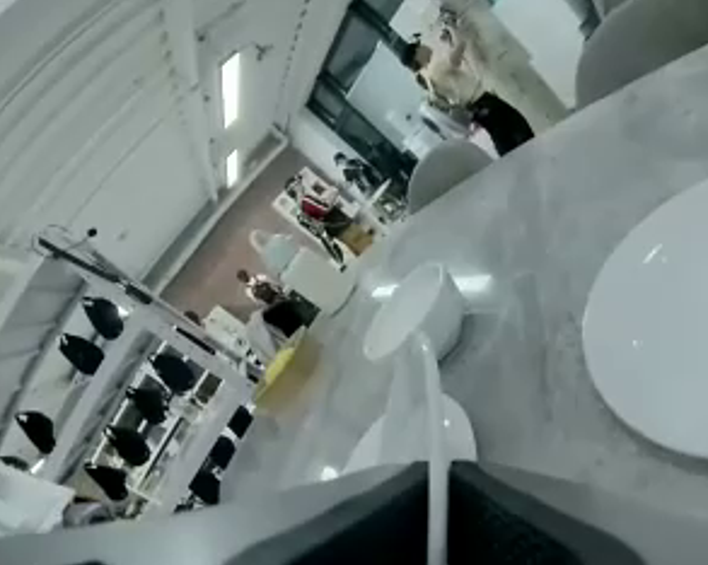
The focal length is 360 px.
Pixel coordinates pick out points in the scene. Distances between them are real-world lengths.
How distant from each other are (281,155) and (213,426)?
5004mm

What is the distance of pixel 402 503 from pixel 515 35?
10.281 ft

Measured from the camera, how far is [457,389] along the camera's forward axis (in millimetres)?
250

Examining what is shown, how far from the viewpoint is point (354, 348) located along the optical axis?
1.672 ft

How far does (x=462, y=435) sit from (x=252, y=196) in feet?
18.926

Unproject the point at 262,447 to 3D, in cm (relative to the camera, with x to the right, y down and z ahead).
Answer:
(-16.2, 27.4, 59.1)

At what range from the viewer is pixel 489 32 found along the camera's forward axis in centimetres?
240.7

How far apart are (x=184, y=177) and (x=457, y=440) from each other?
5.373 metres

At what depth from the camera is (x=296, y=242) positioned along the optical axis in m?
0.712

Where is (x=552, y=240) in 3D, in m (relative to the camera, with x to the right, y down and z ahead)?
(0.157, -0.035, 0.260)

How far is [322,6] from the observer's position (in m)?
3.762

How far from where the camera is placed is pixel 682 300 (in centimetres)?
12.6

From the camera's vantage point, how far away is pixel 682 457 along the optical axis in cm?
9.2

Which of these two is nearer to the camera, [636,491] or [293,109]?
[636,491]

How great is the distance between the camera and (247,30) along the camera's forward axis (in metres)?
3.301

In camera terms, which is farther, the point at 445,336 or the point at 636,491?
the point at 445,336

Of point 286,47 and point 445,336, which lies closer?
point 445,336
